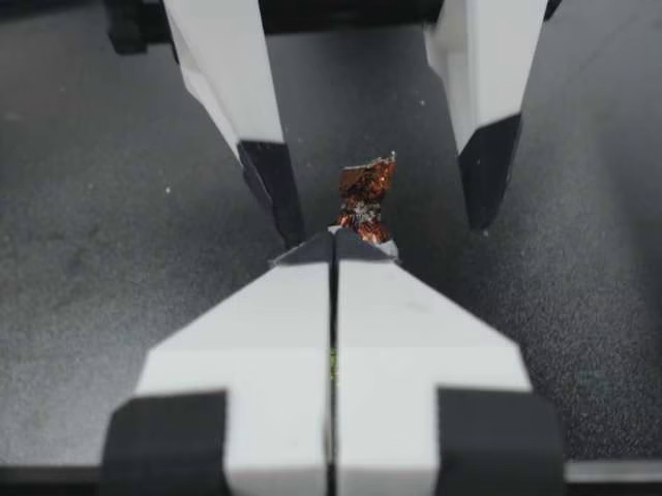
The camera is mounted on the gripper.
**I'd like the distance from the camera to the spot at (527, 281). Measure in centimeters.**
36 cm.

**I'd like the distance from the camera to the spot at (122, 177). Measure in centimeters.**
46 cm.

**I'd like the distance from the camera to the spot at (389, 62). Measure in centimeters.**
48 cm.

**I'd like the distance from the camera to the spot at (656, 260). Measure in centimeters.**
36 cm.

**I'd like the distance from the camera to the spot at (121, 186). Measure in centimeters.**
45 cm.

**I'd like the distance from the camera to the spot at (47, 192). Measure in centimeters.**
46 cm.

